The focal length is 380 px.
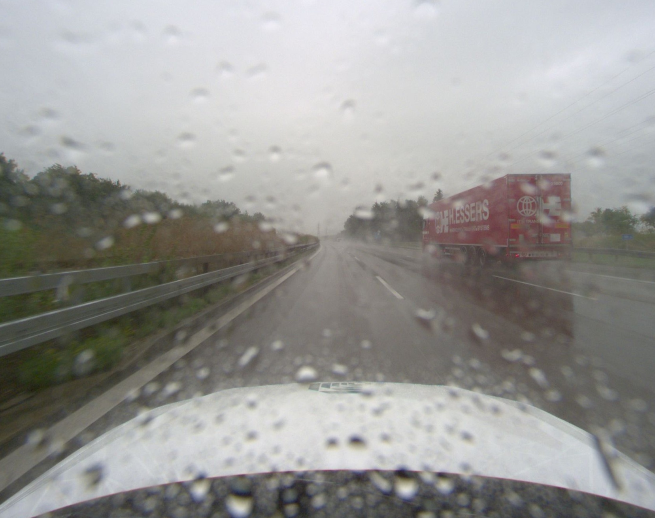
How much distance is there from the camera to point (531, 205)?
46.9 feet

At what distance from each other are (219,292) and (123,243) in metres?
2.60

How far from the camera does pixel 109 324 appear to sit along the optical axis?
6.29 m

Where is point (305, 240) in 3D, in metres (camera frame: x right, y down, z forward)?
(-2.62, -2.31, 46.81)

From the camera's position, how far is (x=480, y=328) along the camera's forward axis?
6.42 metres

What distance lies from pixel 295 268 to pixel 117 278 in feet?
48.5

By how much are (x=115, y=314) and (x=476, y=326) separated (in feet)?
20.3

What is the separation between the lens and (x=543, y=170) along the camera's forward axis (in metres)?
14.1

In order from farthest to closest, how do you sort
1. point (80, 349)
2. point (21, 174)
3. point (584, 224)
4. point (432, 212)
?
1. point (21, 174)
2. point (432, 212)
3. point (584, 224)
4. point (80, 349)

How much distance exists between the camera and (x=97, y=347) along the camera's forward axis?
4.97m

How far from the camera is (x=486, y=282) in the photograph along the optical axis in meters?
14.8

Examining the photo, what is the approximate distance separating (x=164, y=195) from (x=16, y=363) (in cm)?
6507

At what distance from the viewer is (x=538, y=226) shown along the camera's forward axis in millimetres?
14249

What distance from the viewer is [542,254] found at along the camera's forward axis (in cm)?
1434

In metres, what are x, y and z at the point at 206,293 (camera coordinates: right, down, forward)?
(-3.17, 0.87, 10.22)

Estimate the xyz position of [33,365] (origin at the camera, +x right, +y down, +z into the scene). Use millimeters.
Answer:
(-3227, 1146, 4345)

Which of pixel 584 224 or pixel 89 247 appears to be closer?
pixel 89 247

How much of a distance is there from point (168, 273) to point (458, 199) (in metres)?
17.5

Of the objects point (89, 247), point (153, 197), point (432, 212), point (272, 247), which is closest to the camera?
point (89, 247)

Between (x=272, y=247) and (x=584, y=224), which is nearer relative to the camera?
(x=584, y=224)

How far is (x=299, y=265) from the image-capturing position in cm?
2370

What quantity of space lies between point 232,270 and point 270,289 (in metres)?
1.32

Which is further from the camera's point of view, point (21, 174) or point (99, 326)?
point (21, 174)
